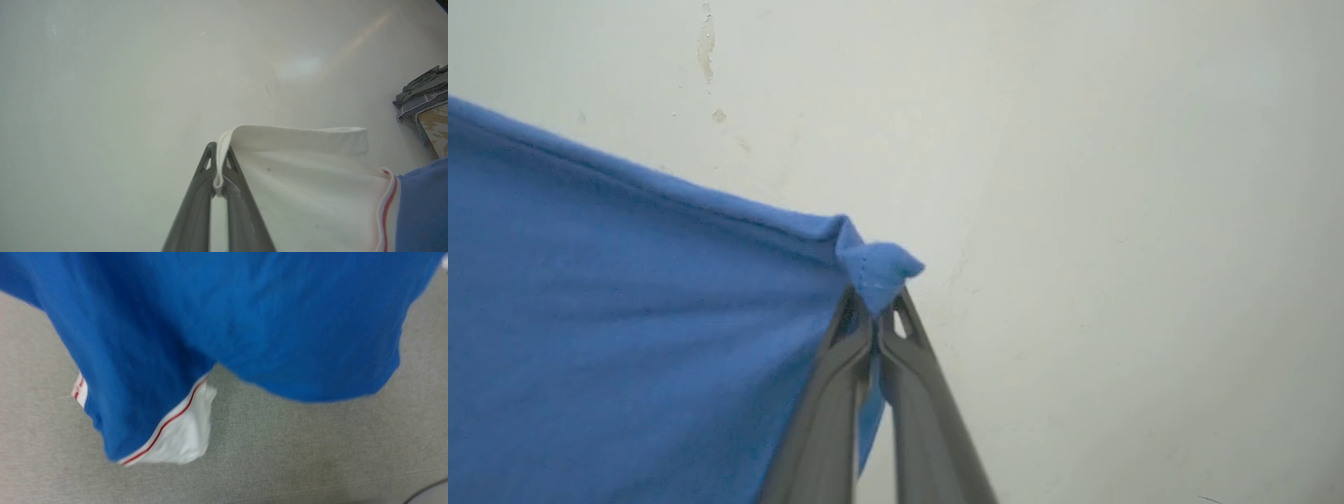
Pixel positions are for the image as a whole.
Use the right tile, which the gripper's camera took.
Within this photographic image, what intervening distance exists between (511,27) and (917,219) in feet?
1.835

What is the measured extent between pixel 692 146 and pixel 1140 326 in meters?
0.592

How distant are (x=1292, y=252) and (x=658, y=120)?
2.572ft

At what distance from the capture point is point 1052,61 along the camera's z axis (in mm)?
458

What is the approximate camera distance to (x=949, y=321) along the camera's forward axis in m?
0.512

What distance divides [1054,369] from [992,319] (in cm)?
10.3

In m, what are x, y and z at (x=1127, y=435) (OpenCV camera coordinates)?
(0.301, 0.240, 0.540)

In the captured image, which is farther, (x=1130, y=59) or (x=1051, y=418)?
(x=1051, y=418)

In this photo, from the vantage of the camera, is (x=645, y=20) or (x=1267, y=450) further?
(x=1267, y=450)

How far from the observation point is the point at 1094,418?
535 millimetres

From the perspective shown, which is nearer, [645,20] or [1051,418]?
[645,20]

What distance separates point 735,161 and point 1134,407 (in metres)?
0.590

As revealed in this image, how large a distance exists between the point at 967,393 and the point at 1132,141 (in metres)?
0.367

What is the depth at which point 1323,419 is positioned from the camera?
522mm

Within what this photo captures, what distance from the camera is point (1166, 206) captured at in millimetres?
480

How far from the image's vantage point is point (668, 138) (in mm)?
476

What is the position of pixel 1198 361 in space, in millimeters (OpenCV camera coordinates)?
(376, 136, 513)

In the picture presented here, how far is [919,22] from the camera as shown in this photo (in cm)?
45.3

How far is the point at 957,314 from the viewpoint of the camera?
0.509m

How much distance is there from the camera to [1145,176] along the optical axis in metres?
0.475

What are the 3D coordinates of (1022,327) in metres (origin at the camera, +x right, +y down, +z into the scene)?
(0.155, 0.094, 0.511)
